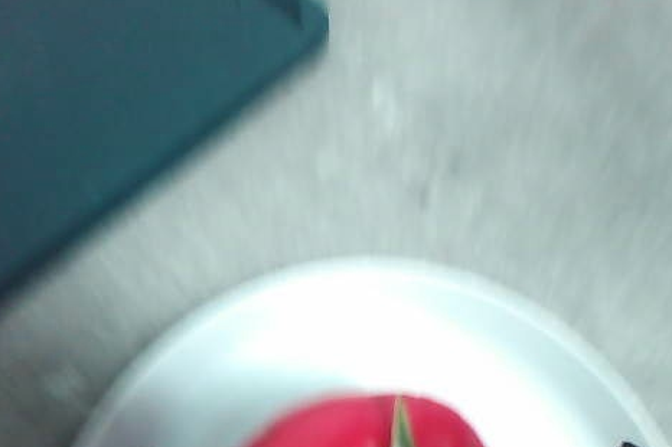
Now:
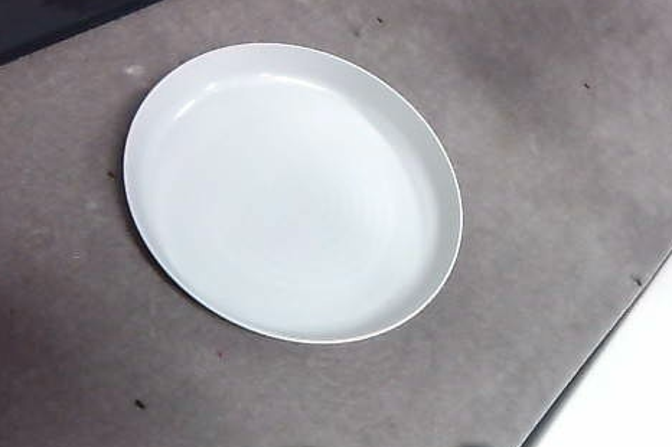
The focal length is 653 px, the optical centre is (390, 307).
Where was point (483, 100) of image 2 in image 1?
[647, 254]
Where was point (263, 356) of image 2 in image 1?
out of view
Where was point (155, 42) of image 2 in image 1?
[97, 316]
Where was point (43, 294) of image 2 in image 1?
out of view
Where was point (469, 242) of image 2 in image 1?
out of view
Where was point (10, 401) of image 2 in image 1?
out of view
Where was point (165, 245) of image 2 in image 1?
out of view
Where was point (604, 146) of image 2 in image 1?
out of view
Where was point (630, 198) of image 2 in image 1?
out of view
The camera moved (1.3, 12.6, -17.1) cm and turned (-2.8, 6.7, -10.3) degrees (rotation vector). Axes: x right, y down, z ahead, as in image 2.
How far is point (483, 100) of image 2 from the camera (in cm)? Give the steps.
Same point in image 1: (647, 254)
Lens distortion: small
Without the rotation = (647, 254) rotated by (2.8, -6.7, 10.3) degrees = (571, 263)
Parallax in y = 263 - 100 = 163 px
Pixels from centre = 263 - 307 = -44 px
Depth = (focal length * move down - pixels from centre * move ahead) / parallax = (653 * 12.6 - (-44) * (-17.1)) / 163 = (8227.8 - 752.4) / 163 = 7475.4 / 163 = 45.9 cm
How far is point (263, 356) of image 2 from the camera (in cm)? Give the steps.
Same point in image 1: out of view, so can't triangulate
Depth by eye: about 33.1 cm
